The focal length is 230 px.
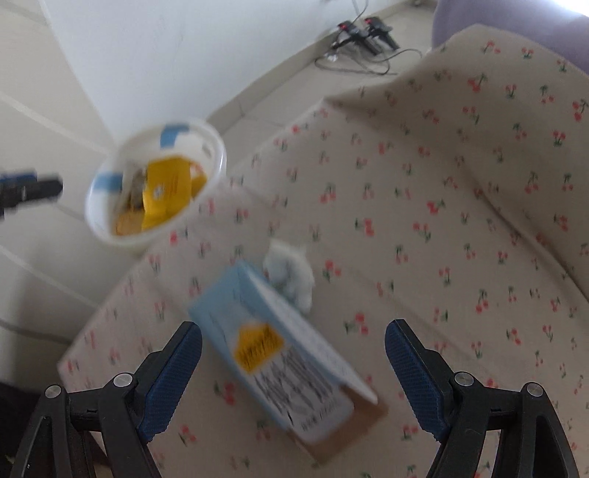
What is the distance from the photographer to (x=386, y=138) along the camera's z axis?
8.40 inches

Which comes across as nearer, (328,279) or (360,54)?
(328,279)

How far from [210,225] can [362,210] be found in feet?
0.390

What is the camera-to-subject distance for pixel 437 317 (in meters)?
0.144

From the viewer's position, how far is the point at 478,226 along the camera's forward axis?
170 millimetres

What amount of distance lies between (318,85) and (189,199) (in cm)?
88.4

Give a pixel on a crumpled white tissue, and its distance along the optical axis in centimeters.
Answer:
(290, 272), 15.3 centimeters

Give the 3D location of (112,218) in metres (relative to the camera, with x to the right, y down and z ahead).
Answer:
(-0.235, -0.038, 0.243)

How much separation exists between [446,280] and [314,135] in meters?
0.171

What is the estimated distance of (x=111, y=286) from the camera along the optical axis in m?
0.423

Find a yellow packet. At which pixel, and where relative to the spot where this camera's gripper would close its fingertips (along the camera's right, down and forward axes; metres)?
(165, 187), offset (-0.157, -0.108, 0.123)

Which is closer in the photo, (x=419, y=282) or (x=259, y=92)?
(x=419, y=282)

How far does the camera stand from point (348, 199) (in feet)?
0.612

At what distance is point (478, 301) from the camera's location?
0.145m

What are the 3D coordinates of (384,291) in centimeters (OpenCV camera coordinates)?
(5.8, 2.9, 15.6)

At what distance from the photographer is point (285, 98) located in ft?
2.670

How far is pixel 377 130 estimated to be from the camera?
0.218 meters

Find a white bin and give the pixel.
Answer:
[217, 161]

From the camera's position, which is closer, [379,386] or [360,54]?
[379,386]

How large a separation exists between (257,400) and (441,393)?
0.114 m

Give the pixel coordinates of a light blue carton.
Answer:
(287,363)
